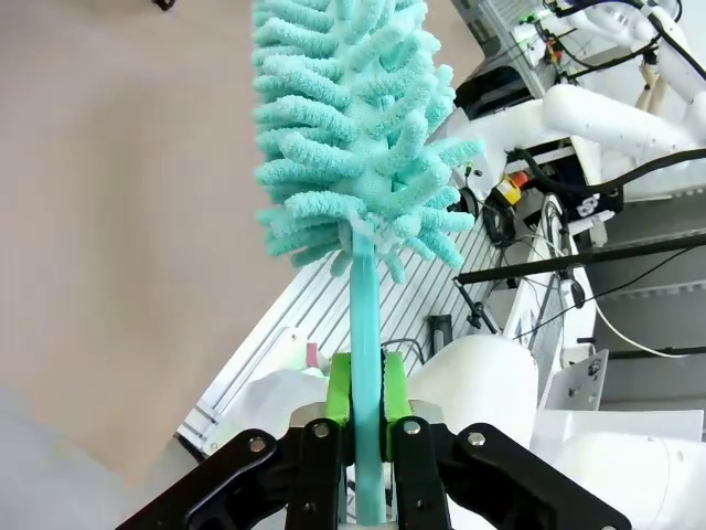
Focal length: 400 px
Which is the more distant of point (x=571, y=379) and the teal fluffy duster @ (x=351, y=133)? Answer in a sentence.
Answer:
That's point (x=571, y=379).
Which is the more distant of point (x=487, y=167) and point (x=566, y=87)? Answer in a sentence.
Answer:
That's point (x=487, y=167).
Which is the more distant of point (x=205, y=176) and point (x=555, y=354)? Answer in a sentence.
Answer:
That's point (x=555, y=354).
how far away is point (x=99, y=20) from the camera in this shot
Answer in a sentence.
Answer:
It's roughly 32.5 centimeters from the lens.
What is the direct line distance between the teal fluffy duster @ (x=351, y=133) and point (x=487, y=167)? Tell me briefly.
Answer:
Estimated: 101.7 centimeters.
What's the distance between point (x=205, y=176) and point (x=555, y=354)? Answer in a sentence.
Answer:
I'd say 117.4 centimeters.
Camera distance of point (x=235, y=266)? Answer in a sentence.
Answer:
It's about 43.2 centimeters away.
